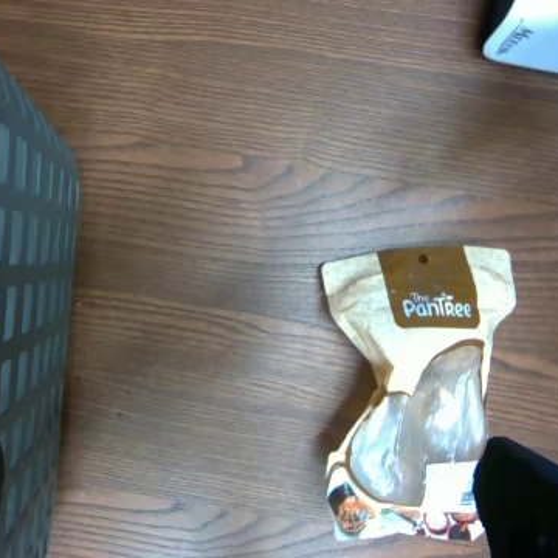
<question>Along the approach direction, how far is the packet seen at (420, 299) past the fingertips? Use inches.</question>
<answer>10.2 inches</answer>
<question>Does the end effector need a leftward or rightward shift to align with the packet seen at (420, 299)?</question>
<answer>right</answer>
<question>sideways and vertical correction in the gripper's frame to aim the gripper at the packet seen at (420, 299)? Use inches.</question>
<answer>right by 5.4 inches, then down by 4.1 inches</answer>
